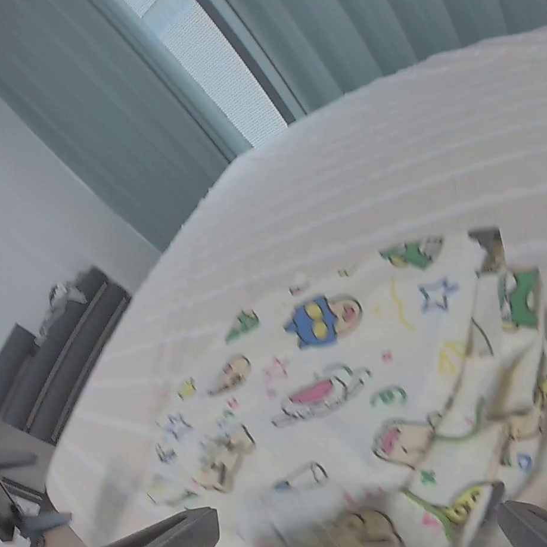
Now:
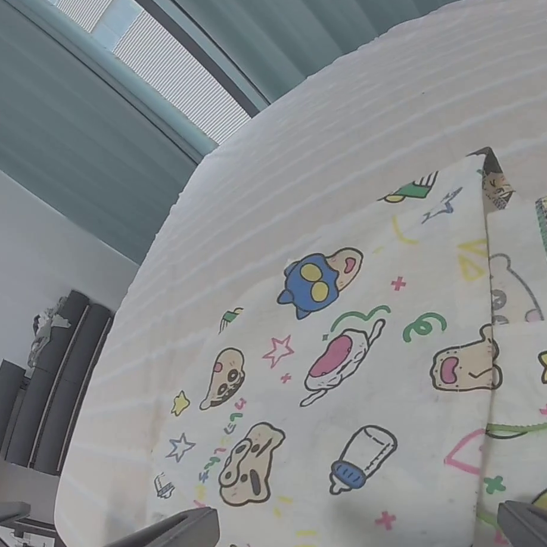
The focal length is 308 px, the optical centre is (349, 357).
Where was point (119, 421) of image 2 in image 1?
[127, 396]
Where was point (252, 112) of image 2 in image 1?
[288, 119]
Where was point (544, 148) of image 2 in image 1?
[536, 199]
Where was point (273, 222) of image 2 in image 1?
[292, 235]
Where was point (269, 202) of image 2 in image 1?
[291, 215]
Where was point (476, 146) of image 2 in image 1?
[478, 190]
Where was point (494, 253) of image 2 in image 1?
moved
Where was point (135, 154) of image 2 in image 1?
[170, 144]
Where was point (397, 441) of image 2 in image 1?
moved
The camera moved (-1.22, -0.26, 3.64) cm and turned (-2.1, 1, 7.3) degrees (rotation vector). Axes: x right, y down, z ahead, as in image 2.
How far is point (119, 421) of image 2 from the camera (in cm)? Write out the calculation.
Same point in image 1: (127, 396)
Lens distortion: too large to triangulate
Estimated depth: about 40.1 cm
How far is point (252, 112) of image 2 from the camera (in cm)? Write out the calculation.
Same point in image 1: (288, 119)
Lens distortion: too large to triangulate
Estimated depth: about 128.3 cm
